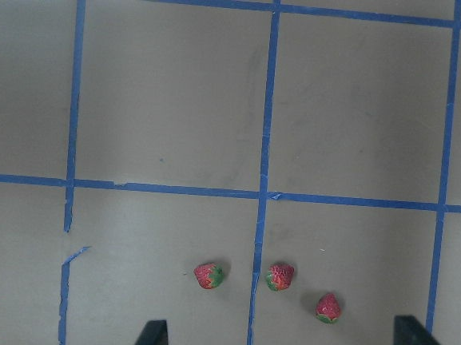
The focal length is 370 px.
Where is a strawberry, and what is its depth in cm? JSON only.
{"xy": [209, 273], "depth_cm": 45.1}
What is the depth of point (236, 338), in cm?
48.5
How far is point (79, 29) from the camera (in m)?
0.460
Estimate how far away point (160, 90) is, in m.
0.467
